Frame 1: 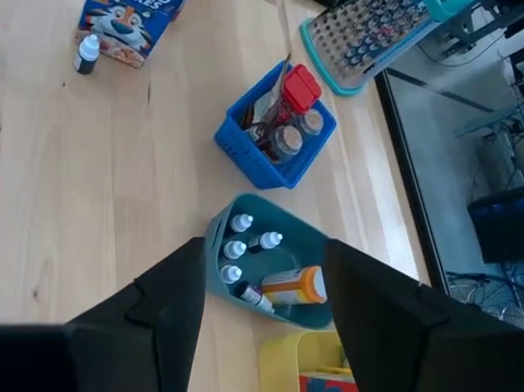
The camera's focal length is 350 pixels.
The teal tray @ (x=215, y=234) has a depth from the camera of 346 millimeters.
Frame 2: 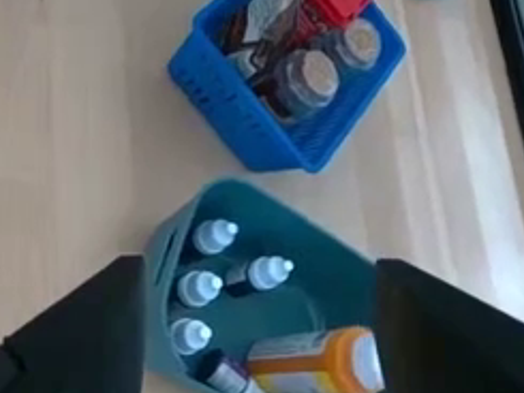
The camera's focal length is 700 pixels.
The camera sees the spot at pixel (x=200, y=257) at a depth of 393 millimeters.
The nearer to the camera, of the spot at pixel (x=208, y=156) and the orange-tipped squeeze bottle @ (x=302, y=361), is the orange-tipped squeeze bottle @ (x=302, y=361).
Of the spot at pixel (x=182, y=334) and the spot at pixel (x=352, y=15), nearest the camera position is the spot at pixel (x=182, y=334).
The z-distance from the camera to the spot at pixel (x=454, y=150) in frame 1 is 3022 millimeters.
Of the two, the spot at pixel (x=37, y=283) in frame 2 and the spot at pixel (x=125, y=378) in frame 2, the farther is the spot at pixel (x=37, y=283) in frame 2.
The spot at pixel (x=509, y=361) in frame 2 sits 74 millimeters from the camera.
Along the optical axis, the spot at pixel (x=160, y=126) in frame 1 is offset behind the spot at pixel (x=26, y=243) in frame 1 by 112 millimeters.
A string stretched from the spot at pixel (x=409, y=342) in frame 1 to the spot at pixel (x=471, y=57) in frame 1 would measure 4747 millimeters.
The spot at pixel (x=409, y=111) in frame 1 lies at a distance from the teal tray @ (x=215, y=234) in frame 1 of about 2747 millimeters.
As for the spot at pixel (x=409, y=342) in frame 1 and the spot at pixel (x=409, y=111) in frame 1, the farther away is the spot at pixel (x=409, y=111) in frame 1.
